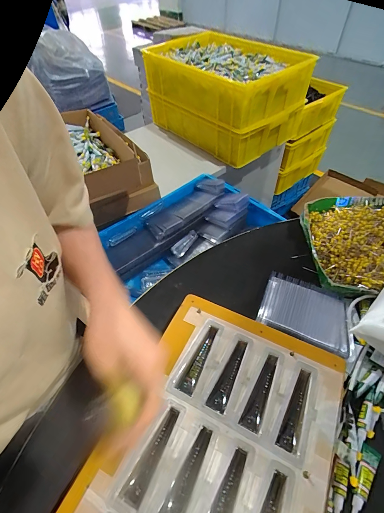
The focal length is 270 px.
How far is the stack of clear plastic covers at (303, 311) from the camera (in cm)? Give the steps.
Endpoints: (262, 297), (351, 336)
Actual size ≈ 14.8 cm
Size in pixels = √((351 − 262)² + (336 − 297)²) = 97 px
Depth = focal length × actual size ÷ size in pixels = 270 × 14.8 ÷ 97 = 41.2 cm
